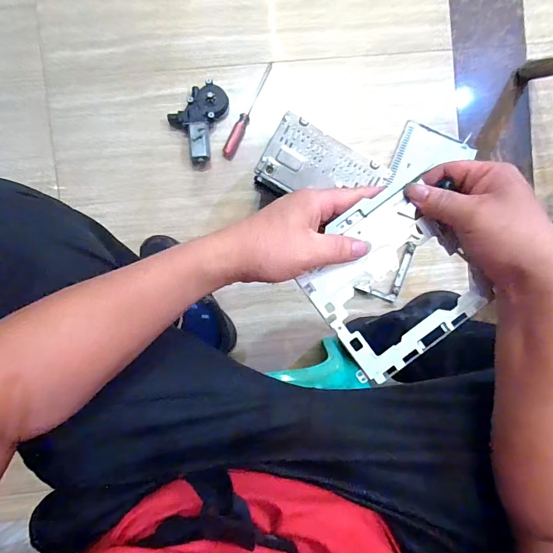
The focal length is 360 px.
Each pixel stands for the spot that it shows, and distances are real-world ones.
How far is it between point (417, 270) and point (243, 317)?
0.37 meters

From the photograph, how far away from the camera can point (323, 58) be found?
75.1 cm

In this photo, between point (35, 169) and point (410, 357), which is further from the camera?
point (35, 169)

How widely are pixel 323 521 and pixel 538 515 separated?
168mm

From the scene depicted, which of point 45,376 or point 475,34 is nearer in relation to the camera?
point 45,376

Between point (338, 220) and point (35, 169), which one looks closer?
point (338, 220)

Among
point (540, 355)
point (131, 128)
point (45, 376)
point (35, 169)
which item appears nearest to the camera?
point (45, 376)

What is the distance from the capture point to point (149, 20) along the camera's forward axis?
70.3 cm

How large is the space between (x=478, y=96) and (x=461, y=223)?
61.8 cm

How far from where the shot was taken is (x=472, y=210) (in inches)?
10.63

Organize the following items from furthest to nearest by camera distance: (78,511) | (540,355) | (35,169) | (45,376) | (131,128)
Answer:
(35,169)
(131,128)
(78,511)
(540,355)
(45,376)

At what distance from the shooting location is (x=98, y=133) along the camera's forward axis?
0.70 metres

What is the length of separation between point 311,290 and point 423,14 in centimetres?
73.9

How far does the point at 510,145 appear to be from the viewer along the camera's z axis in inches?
28.71

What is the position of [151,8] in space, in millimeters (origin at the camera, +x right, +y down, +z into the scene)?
(-244, -522, 704)

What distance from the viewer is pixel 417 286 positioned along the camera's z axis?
0.75m

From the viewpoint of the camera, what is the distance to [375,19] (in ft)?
2.44

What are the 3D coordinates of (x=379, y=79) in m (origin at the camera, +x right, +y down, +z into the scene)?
(0.218, -0.417, 0.763)

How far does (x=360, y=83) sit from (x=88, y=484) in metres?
0.82

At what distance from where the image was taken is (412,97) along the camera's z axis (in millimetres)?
758

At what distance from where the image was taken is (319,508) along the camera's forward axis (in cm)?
32.3

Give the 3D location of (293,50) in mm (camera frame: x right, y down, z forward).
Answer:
(34, -462, 738)

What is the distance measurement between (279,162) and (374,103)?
0.36 meters
